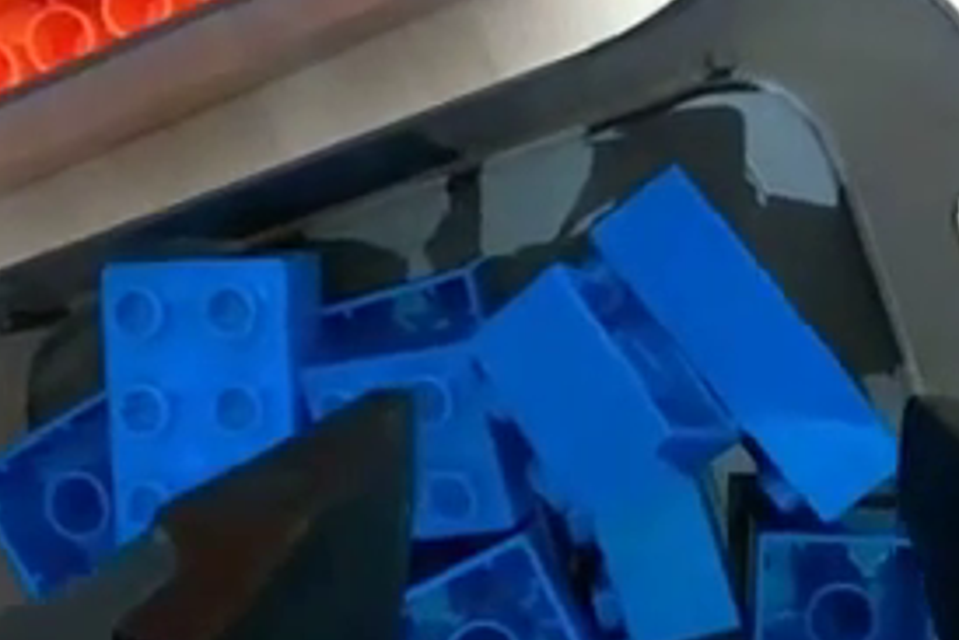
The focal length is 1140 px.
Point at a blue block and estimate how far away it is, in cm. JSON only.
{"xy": [666, 239], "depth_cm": 19.5}
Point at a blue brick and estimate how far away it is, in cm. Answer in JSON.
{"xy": [204, 320], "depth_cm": 18.9}
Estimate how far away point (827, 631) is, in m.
0.206
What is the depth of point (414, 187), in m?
0.232
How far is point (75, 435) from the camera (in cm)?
21.7
